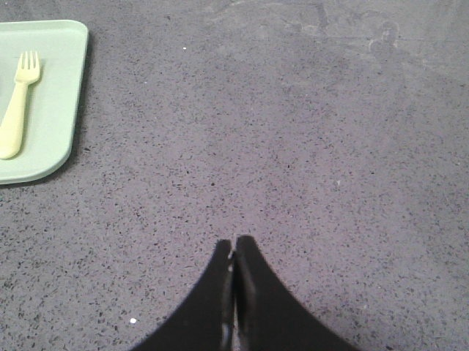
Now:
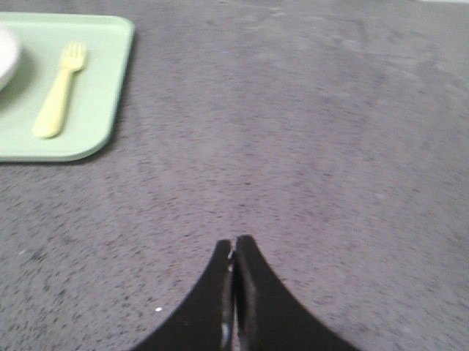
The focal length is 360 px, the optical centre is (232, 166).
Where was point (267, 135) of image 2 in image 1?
[229, 133]
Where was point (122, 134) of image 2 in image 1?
[84, 145]
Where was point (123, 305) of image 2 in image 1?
[98, 321]
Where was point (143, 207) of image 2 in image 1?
[111, 219]
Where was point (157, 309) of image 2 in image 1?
[131, 321]
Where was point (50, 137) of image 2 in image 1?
[10, 157]
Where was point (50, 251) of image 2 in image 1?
[22, 276]
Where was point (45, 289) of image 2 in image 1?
[20, 316]
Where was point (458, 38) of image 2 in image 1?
[414, 12]
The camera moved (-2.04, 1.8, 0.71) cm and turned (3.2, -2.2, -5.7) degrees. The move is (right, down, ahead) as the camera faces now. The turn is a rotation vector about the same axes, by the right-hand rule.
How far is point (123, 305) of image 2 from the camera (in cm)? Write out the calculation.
Match in image 1: (98, 321)
Lens distortion: small
Corrected for the turn = (98, 321) rotated by (-3.2, 2.2, 5.7) degrees = (95, 329)
Disparity in x = 95 - 123 = -28 px
Pixels from centre = 95 - 232 = -137 px
Depth = (focal length × move right - pixels from centre × move ahead) / disparity = (360 × (-2.04) - (-137) × 0.71) / (-28) = (-734.4 - (-97.27)) / (-28) = -637.13 / (-28) = 22.8 cm
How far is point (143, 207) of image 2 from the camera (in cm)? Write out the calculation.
Match in image 1: (111, 219)
Lens distortion: small
Corrected for the turn = (111, 219) rotated by (-3.2, 2.2, 5.7) degrees = (120, 227)
Disparity in x = 120 - 143 = -23 px
Pixels from centre = 120 - 232 = -112 px
Depth = (focal length × move right - pixels from centre × move ahead) / disparity = (360 × (-2.04) - (-112) × 0.71) / (-23) = (-734.4 - (-79.52)) / (-23) = -654.88 / (-23) = 28.5 cm
